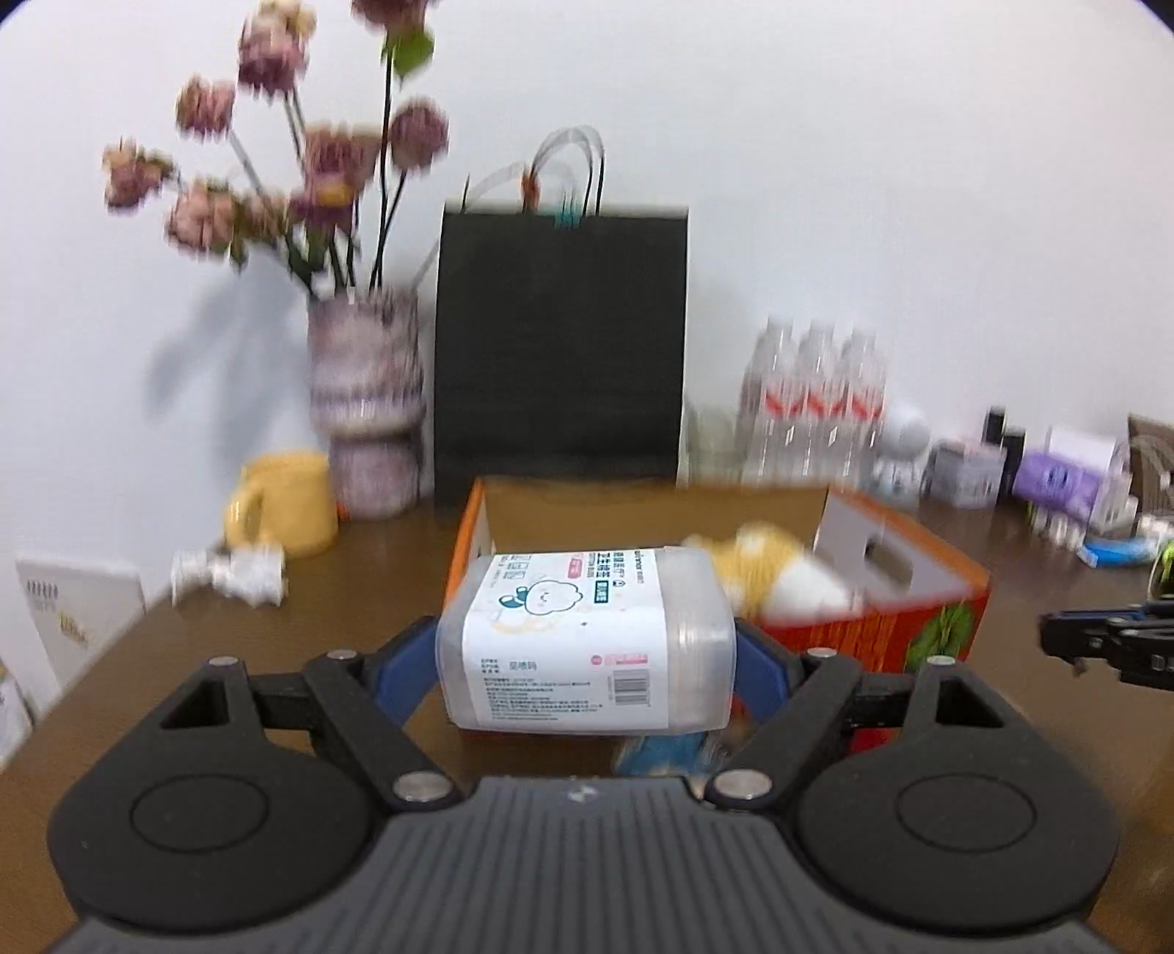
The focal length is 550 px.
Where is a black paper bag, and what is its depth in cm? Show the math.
Location: (560, 326)
Edge pixels: (435, 358), (683, 358)
Apparent size = 683 - 435 = 248 px
Physical size ≈ 25.4 cm
Depth = focal length · physical size / apparent size = 550 · 25.4 / 248 = 56.3 cm
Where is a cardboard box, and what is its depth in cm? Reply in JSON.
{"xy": [910, 558], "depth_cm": 36.9}
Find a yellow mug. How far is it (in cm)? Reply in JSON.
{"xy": [283, 501], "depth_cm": 45.8}
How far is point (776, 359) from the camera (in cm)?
64.0
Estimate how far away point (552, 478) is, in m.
0.578
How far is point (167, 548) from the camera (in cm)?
68.3
